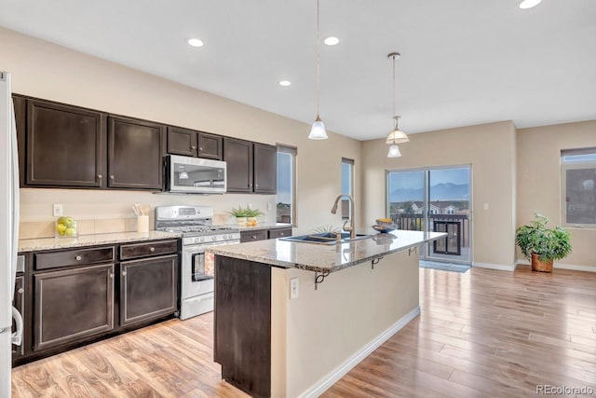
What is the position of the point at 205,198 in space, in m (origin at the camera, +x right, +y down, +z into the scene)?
(-1.20, -0.01, 4.24)

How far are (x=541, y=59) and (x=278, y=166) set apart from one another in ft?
11.8

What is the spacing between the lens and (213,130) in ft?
14.2

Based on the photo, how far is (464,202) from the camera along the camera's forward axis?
6266 mm

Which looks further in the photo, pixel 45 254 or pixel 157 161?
pixel 157 161

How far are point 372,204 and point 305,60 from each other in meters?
4.65

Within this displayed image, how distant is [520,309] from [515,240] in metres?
2.81

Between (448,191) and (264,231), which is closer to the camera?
(264,231)

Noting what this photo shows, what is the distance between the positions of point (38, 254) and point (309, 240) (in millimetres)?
2058

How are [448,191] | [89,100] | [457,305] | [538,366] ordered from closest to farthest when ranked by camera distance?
[538,366]
[89,100]
[457,305]
[448,191]

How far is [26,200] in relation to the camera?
2826 mm

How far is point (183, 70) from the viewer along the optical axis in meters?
3.54

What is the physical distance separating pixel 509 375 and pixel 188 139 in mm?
3700

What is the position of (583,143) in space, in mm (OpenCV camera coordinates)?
(4909, -961, 5652)

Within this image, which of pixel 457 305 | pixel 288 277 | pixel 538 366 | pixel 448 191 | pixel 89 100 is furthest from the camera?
pixel 448 191

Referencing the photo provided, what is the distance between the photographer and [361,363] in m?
2.46

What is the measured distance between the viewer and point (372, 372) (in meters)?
2.35

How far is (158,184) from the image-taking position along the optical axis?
3.54 metres

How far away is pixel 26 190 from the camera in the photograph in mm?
2822

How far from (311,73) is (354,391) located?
3.02 meters

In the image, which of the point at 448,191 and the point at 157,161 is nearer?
the point at 157,161

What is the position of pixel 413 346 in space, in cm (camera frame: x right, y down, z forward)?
(98, 124, 277)

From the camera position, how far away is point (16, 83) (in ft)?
9.03
